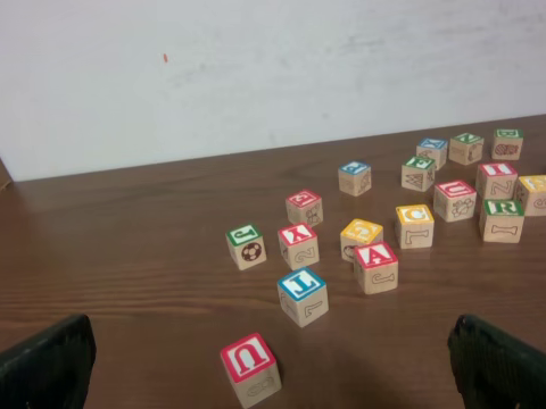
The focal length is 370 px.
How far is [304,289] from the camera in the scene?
293 mm

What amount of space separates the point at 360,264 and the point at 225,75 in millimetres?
385

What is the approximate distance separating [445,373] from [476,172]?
29.5cm

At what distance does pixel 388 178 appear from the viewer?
47.6cm

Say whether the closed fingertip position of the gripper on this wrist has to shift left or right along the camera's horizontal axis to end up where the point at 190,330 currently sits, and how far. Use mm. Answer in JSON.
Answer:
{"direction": "left", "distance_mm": 68}

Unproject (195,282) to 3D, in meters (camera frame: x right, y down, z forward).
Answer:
(-0.077, 0.077, 0.364)

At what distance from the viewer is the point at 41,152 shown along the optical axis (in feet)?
2.13

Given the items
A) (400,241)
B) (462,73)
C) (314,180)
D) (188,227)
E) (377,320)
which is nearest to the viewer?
(377,320)

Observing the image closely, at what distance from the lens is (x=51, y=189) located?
623mm

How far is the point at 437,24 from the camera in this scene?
0.52 meters

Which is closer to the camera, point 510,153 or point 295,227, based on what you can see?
point 295,227

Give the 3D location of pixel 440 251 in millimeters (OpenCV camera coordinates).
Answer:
(158, 45, 349)

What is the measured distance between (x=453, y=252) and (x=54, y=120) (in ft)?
2.07

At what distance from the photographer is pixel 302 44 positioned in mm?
541

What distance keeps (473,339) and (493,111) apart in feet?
1.97

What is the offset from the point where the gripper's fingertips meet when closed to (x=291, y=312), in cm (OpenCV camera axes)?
(1.7, 5.4, 20.4)

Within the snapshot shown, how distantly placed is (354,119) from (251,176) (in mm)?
194

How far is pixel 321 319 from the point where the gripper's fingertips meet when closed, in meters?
0.22

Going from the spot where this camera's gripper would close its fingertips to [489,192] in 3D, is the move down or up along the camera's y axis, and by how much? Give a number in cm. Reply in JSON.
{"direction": "up", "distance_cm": 4.7}

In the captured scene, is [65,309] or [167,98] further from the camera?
[167,98]

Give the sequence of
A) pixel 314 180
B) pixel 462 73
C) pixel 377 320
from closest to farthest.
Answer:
pixel 377 320 < pixel 314 180 < pixel 462 73

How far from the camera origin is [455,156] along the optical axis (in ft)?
1.58

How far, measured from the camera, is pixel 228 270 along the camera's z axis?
37.2 cm

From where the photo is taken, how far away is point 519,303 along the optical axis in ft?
0.94

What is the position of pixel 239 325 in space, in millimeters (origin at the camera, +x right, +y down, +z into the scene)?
(-28, 102, 309)

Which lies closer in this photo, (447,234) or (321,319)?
(321,319)

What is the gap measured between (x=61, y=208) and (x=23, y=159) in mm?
190
